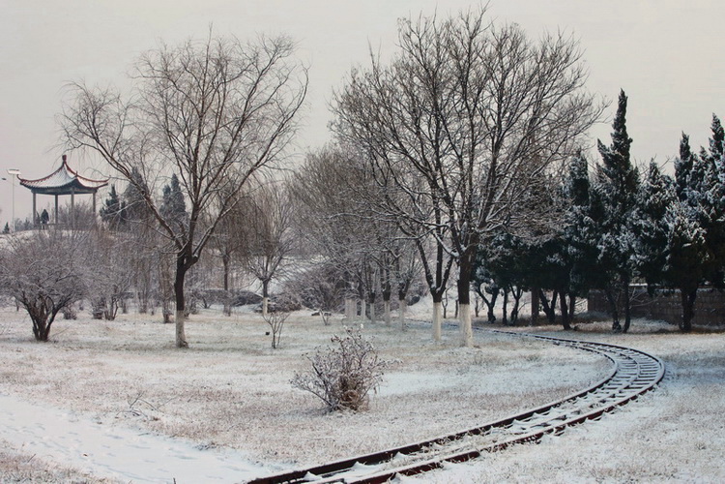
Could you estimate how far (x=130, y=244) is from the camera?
1682 inches

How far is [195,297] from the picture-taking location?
6050 centimetres

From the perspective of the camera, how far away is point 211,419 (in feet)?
42.0

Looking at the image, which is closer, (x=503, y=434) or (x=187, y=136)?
(x=503, y=434)

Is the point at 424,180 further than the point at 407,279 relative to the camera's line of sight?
No

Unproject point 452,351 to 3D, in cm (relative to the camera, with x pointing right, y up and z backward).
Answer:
(321, -389, -2561)

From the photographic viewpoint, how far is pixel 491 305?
1954 inches

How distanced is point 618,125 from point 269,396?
86.6 feet

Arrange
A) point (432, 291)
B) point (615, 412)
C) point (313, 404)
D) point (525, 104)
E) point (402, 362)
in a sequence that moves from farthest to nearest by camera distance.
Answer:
point (432, 291), point (525, 104), point (402, 362), point (313, 404), point (615, 412)

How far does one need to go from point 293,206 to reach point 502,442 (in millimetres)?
53947

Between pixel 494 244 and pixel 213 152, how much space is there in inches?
739

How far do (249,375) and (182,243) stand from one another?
34.8 feet

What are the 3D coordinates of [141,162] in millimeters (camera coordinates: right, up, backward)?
(-8601, 3105, -28094)

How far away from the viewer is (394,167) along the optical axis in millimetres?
34594

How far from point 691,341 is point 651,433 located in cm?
1820

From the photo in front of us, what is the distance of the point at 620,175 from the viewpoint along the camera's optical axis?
34844 mm

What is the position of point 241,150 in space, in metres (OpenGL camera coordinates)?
(-4.88, 3.68, -29.05)

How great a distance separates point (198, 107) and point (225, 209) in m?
4.17

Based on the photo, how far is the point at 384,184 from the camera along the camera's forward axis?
102 feet

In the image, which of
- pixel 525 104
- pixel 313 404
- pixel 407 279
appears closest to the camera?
pixel 313 404

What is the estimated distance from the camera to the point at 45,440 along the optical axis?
10.7 metres

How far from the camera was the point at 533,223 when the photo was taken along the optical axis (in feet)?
94.8

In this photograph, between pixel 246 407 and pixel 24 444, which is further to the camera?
pixel 246 407
